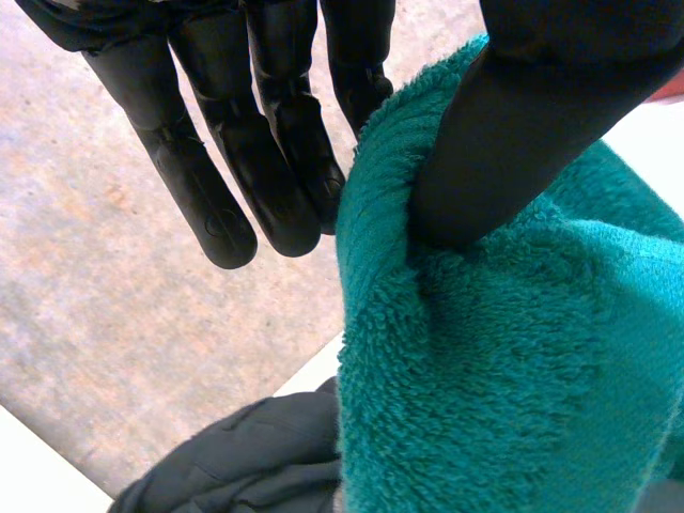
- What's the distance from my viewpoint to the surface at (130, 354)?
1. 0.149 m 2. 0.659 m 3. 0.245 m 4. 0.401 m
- 2.
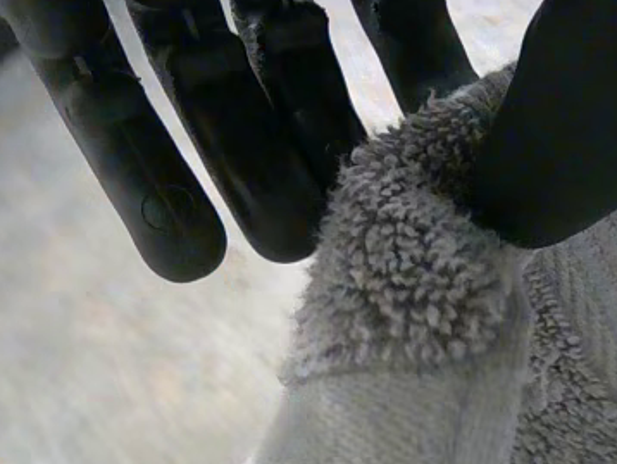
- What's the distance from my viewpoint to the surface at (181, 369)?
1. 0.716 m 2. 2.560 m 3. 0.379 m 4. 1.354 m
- 1.
